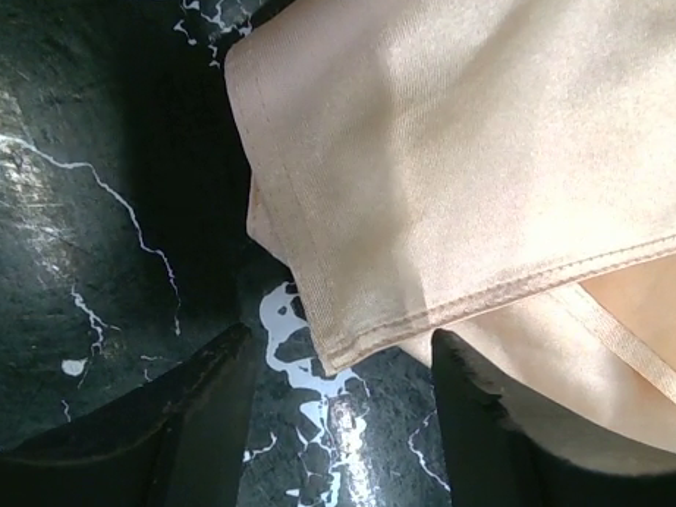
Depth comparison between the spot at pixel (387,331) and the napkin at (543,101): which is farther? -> spot at pixel (387,331)
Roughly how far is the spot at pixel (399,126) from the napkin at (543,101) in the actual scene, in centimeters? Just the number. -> 3.5
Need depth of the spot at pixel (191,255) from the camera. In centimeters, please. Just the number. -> 14.7
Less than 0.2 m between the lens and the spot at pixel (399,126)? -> Yep
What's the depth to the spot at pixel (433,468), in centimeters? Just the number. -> 20.2
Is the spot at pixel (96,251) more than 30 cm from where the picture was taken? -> Nope
